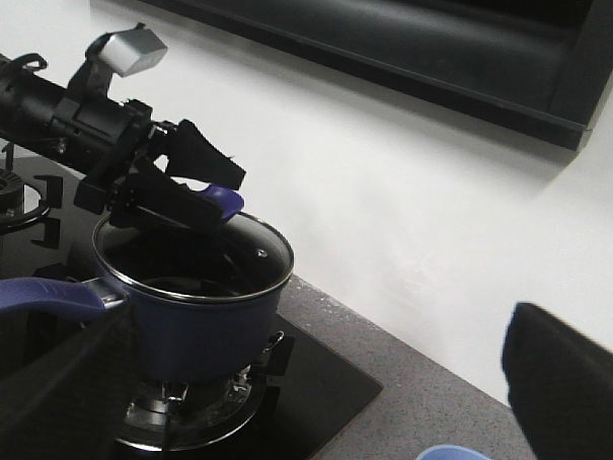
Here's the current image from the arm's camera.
My fingers need to get to the dark range hood. Left or right, up or down, forward or back, by how much each, in centimetres?
17.8 right, 4.0 up, 39.0 forward
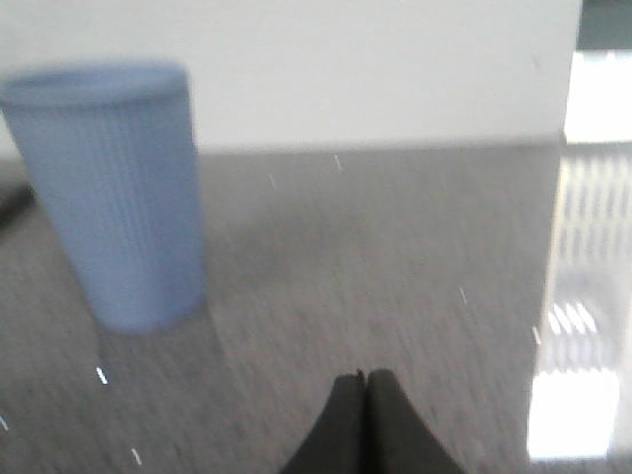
My fingers need to get to the pale blue cup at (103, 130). Left or right, up or down, forward or back, by how much each, in centimetres?
10.8 left, 4.0 up, 13.3 forward
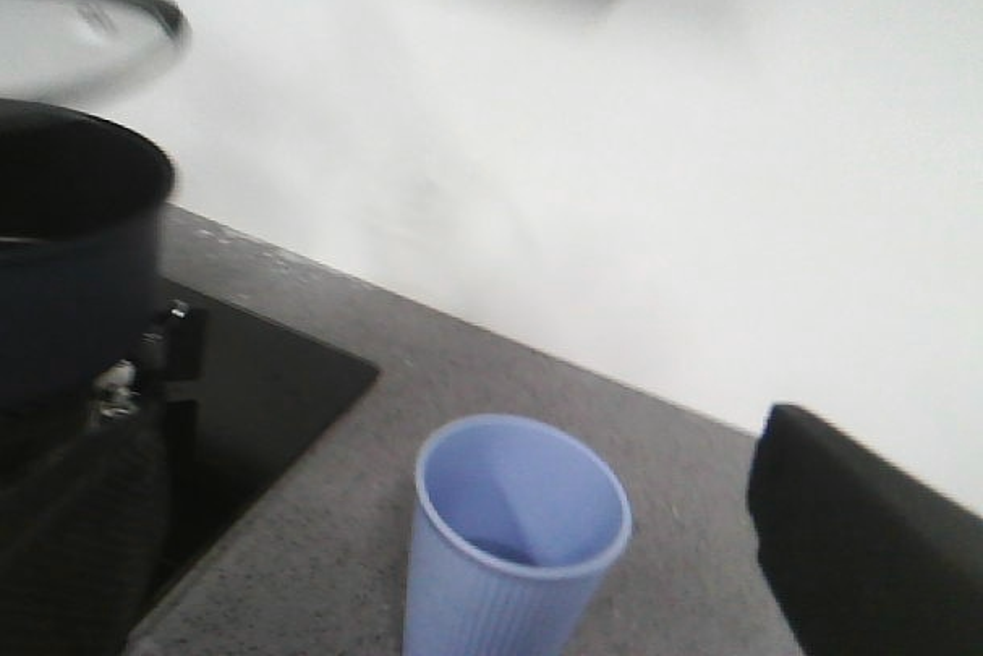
My fingers need to get to the pale blue cup. Left or right, up or down, forward or back, by how much each, in centimetres?
2.1 right, 15.2 down, 17.8 forward
